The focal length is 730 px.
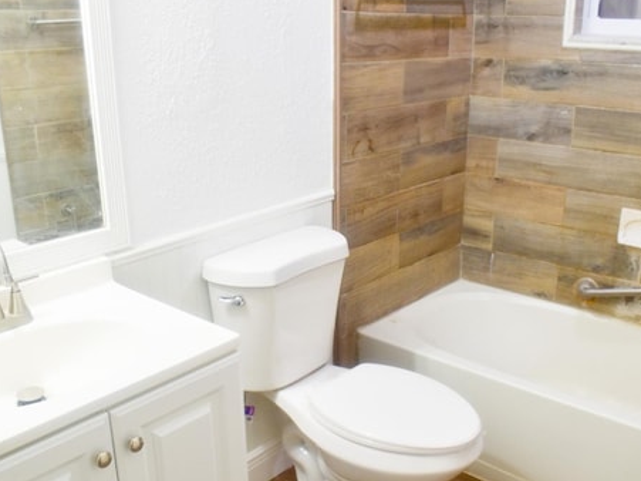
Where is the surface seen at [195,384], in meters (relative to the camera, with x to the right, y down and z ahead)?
(-0.25, 0.28, 1.43)

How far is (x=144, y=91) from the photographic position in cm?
174

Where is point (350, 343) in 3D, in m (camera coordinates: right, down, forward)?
(0.10, 0.35, 2.50)

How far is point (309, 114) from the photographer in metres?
2.18

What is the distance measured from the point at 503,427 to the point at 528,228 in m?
0.83

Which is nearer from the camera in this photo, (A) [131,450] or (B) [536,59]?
(A) [131,450]

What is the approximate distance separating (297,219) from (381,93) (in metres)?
0.51

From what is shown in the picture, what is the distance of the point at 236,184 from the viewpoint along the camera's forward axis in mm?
2029

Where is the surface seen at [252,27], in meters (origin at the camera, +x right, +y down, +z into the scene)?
(-0.18, -0.56, 1.96)

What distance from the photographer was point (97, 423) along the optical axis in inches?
50.2

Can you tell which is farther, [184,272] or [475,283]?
[475,283]

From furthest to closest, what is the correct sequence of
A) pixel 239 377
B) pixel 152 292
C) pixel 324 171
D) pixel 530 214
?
pixel 530 214, pixel 324 171, pixel 152 292, pixel 239 377

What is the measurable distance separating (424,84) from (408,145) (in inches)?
8.5

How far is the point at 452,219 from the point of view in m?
2.88

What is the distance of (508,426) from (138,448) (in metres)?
1.29

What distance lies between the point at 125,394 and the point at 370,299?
1337 mm

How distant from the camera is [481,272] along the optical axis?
2944 millimetres

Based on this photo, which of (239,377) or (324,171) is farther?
(324,171)

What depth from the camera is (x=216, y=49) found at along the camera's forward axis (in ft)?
6.17

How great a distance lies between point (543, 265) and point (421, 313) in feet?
1.67

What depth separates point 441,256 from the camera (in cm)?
286

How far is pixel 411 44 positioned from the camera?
2.42 m

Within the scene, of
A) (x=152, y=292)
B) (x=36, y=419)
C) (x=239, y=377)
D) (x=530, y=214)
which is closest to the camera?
(x=36, y=419)
